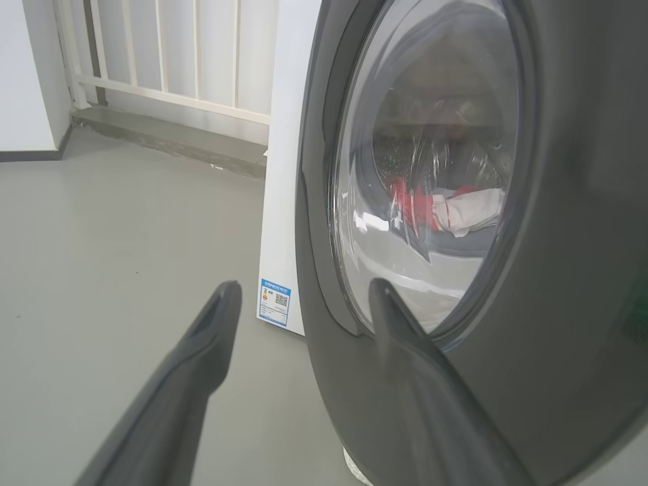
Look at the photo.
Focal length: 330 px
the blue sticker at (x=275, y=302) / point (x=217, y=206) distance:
24.8 inches
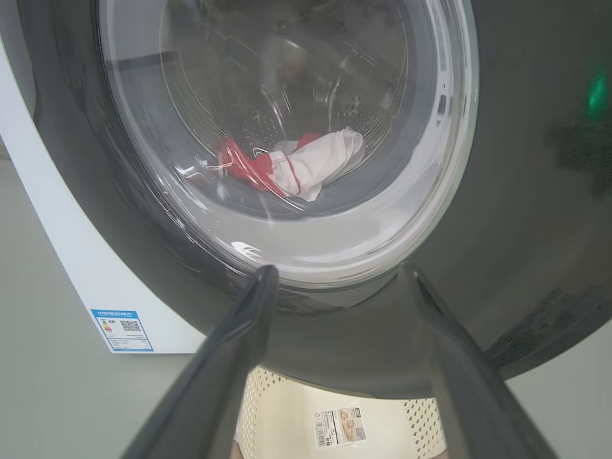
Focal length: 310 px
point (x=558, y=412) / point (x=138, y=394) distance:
29.1 inches
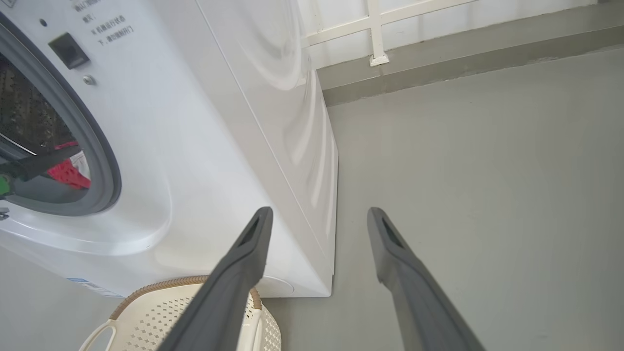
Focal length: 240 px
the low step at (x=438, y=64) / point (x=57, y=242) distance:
42.9 inches
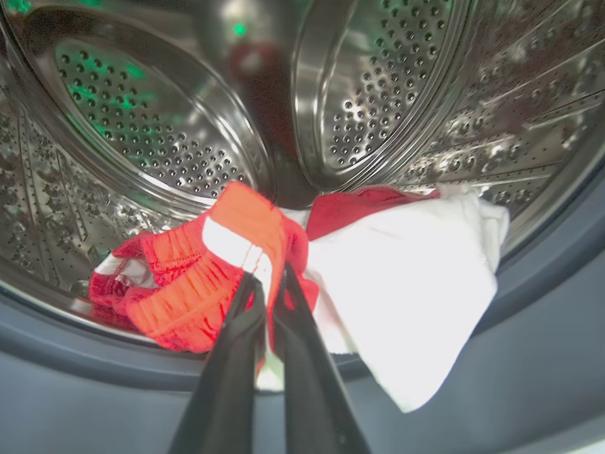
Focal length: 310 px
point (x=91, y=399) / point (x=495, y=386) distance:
8.2 inches
